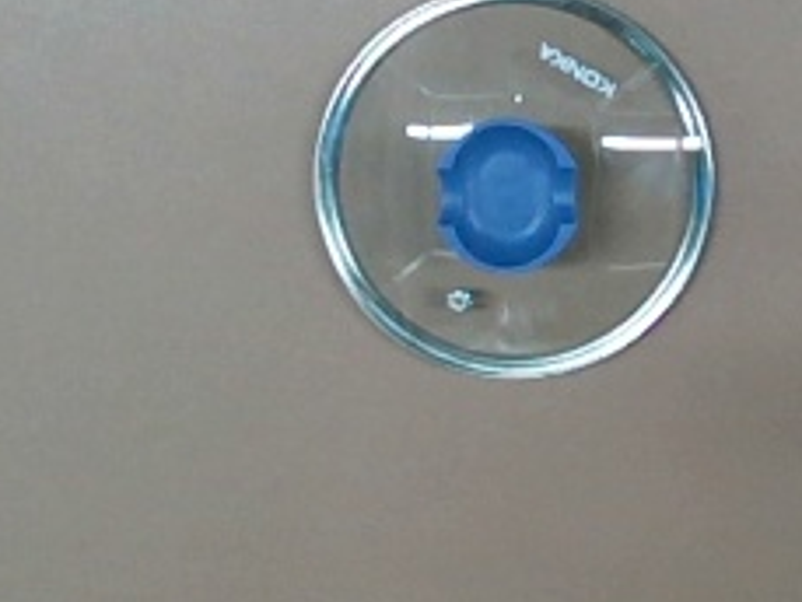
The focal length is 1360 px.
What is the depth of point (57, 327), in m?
0.61
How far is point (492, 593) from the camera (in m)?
0.62
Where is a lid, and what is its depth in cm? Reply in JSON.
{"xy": [513, 183], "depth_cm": 53.6}
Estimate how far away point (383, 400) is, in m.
0.61
